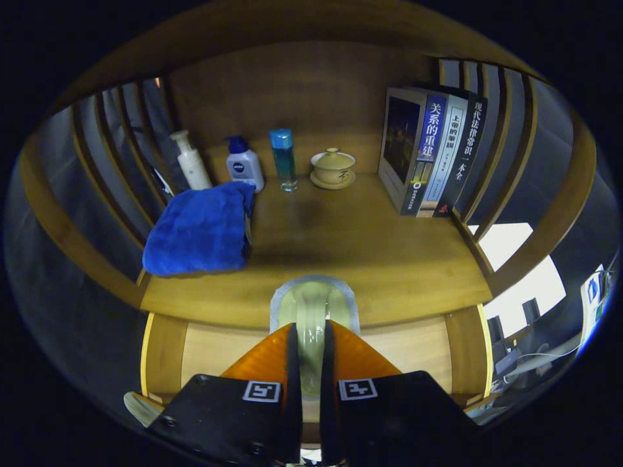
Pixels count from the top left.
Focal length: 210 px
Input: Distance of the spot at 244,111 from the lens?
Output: Approximately 33.5cm.
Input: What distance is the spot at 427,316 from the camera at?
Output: The depth is 22.3cm.
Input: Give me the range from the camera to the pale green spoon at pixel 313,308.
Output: 13.7cm, roughly.
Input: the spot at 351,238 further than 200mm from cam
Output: Yes.
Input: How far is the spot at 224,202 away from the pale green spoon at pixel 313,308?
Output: Around 22.9cm, point to point.
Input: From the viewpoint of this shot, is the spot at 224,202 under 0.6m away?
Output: Yes.
